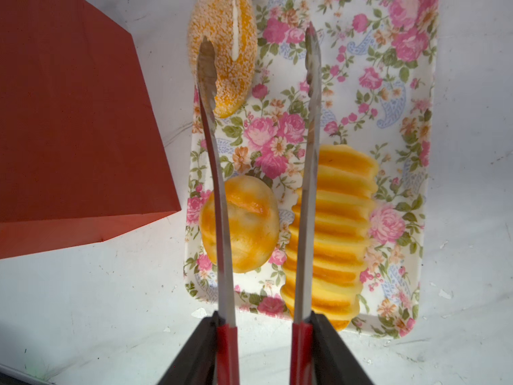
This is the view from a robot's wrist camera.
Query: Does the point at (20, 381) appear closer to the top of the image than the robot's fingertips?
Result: No.
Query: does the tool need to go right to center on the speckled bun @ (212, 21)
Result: No.
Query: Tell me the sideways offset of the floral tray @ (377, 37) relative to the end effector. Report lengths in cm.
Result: About 10.3 centimeters to the right, I think.
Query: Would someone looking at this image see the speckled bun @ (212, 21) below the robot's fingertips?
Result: No.
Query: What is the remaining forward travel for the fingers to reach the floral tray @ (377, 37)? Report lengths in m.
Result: About 0.185 meters.
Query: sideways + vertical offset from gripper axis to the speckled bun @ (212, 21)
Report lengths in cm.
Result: Move the gripper 4.2 centimeters to the left and 12.6 centimeters up.
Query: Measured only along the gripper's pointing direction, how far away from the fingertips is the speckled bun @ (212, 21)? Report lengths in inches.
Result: About 6.5 inches.
